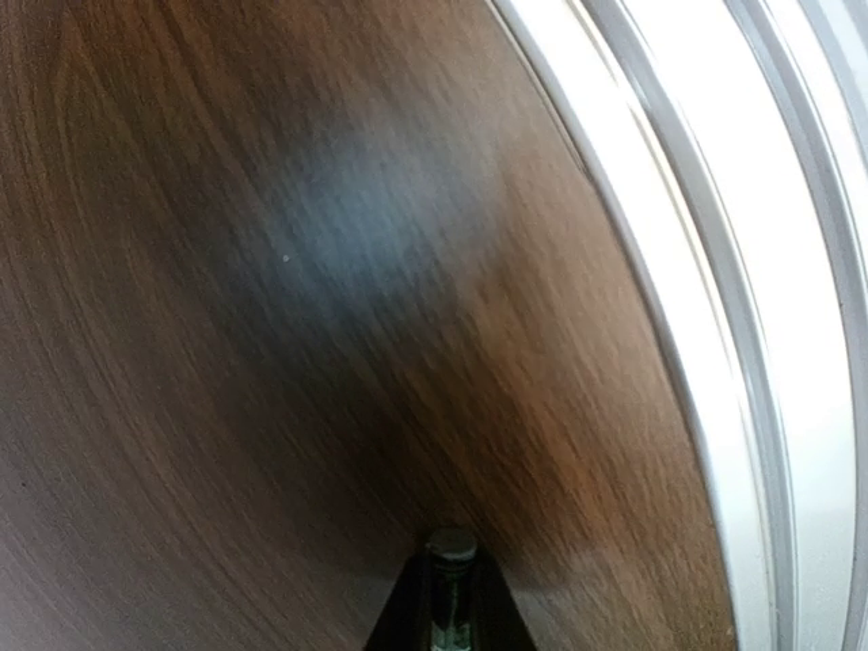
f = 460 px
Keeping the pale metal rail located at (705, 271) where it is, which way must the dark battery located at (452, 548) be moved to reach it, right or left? Right.
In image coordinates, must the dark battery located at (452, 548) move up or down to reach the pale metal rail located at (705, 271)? Up.
